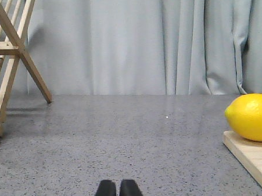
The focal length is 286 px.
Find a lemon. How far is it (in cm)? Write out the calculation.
Location: (260, 116)
Endpoints: (260, 93), (260, 141)
Size in the image = 141 - 93 = 48 px
Real size ≈ 6.4 cm
Depth = focal length * real size / size in the image = 286 * 6.4 / 48 = 38.1 cm
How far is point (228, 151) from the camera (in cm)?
41.3
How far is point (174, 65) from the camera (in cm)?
74.7
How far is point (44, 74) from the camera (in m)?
0.76
